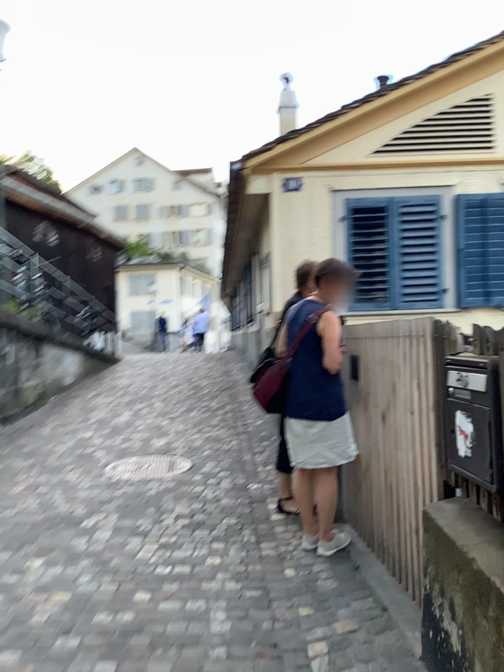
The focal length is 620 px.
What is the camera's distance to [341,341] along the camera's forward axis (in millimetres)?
3362

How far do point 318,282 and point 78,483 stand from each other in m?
2.39

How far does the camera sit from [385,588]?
2809 millimetres

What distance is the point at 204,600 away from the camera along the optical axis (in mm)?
2853

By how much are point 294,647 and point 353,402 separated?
1.33 m

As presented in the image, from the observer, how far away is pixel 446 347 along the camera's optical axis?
6.95 ft

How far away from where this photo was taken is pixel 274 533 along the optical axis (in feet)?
11.9

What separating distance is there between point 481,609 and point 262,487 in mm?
2874

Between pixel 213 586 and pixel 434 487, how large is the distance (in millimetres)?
1283

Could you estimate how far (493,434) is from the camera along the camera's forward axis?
1.87m

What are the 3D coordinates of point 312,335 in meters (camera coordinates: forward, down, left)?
(3.38, 0.00, -0.33)

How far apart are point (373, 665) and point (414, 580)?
355mm

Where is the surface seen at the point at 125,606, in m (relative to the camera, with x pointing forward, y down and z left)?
(2.79, 1.21, 0.56)

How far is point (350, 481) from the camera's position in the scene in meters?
3.67

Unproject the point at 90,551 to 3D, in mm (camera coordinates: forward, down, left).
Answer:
(3387, 1169, 877)

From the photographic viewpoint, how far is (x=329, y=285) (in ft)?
11.2

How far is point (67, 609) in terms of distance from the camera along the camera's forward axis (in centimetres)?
275
